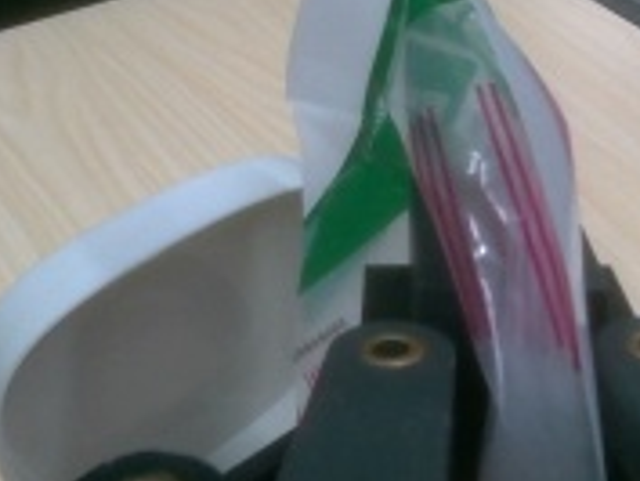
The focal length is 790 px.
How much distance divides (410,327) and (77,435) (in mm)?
81

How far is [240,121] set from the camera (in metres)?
0.41

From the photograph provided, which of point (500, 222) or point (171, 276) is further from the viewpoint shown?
point (171, 276)

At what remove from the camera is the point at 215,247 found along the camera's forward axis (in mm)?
133

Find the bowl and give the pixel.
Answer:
(164, 330)

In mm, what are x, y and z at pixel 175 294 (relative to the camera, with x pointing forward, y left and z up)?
(134, 23, -9)

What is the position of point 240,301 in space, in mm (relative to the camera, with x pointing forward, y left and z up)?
(149, 14, -11)

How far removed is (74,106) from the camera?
41.8cm

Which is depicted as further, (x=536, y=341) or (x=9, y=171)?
(x=9, y=171)

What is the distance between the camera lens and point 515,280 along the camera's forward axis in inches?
3.01

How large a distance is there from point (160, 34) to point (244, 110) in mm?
85

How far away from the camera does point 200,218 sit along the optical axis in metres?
0.13

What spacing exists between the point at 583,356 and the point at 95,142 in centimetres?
36.1

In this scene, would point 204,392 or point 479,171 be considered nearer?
point 479,171

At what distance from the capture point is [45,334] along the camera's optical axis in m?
0.12

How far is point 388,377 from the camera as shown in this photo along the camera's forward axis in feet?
0.23

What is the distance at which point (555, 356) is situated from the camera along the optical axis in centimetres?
7.2

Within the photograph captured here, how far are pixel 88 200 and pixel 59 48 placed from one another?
0.403 ft
